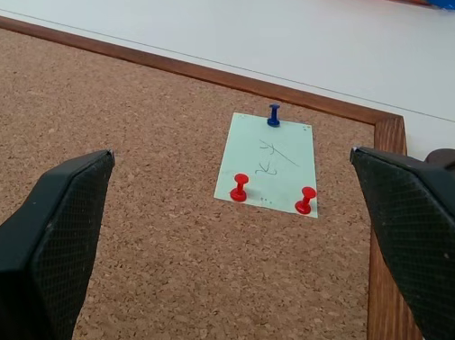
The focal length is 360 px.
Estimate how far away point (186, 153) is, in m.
0.20
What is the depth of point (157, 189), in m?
0.18
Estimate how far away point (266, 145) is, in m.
0.21
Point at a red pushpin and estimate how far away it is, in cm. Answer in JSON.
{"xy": [303, 205], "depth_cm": 17.3}
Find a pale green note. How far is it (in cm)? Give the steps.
Position in the image: (275, 156)
Edge pixels: (224, 154), (315, 172)
Size in pixels = sqrt((315 - 224)**2 + (172 - 154)**2) = 93 px
Physical size ~ 5.1 cm
Depth = focal length * physical size / size in pixels = 360 * 5.1 / 93 = 19.7 cm
